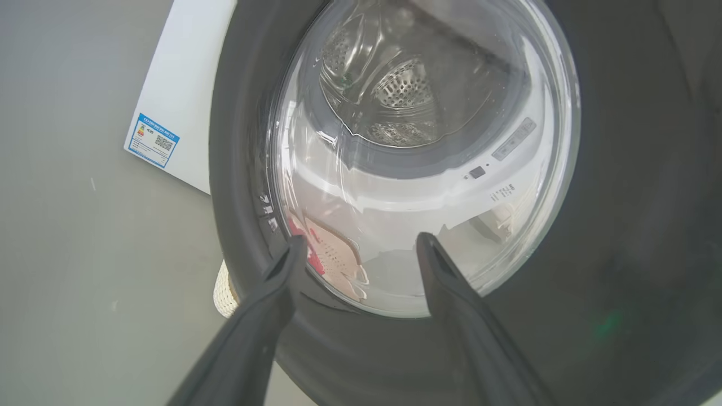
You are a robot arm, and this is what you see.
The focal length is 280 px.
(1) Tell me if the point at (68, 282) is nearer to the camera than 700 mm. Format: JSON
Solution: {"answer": true}
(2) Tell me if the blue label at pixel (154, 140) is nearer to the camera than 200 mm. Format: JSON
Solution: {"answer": false}
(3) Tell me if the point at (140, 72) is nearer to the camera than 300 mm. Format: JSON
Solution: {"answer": false}
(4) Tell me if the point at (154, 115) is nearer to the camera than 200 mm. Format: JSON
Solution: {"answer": false}
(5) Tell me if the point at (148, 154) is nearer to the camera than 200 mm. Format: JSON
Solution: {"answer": false}
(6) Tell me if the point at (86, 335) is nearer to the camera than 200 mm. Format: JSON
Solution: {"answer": false}
